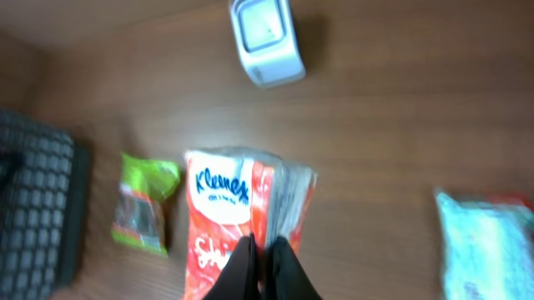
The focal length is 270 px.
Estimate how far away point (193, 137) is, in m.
0.507
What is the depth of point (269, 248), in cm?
8.8
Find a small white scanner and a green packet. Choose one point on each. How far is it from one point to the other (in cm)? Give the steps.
Small white scanner: pixel (262, 21), depth ≈ 40.6 cm
Green packet: pixel (151, 176), depth ≈ 47.9 cm
Difference in the image plane ≈ 31.1 cm
Depth difference = 47.9 - 40.6 = 7.3 cm
Straight-line distance = √(difference in the image plane² + depth difference²) = √(31.1² + 7.3²) = 31.9 cm
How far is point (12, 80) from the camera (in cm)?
77.8
